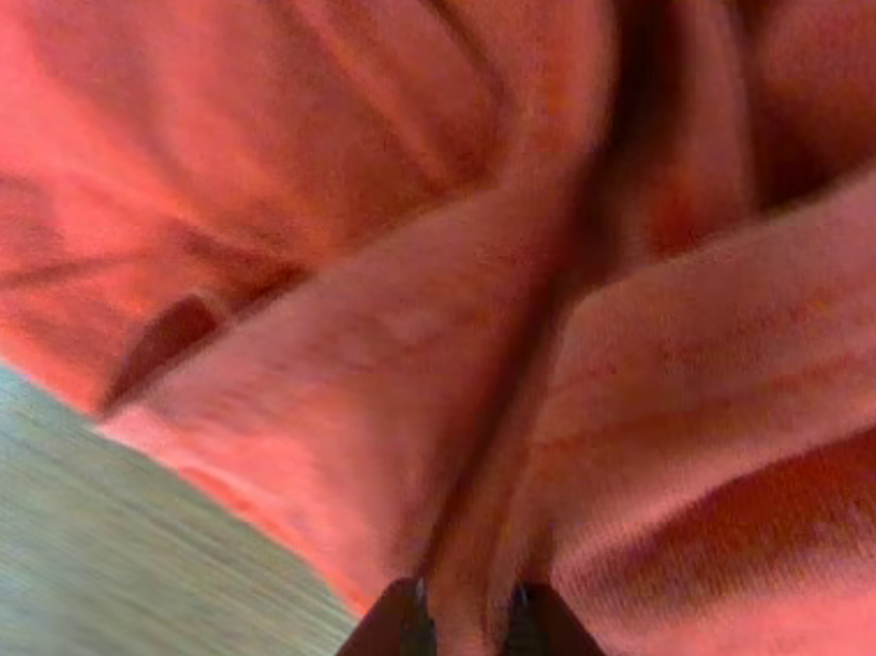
Operator: For a straight-on approach to the cloth at column 625, row 234, what lateral and vertical repositioning does the gripper need first?
(1) right by 2 cm, up by 4 cm
(2) left by 2 cm, down by 4 cm
(3) left by 2 cm, up by 4 cm
(4) right by 2 cm, down by 4 cm
Robot: 1
Operator: Determine the axial distance between the fingertips and the cloth at column 625, row 234.
(1) 4 cm
(2) 6 cm
Robot: 1
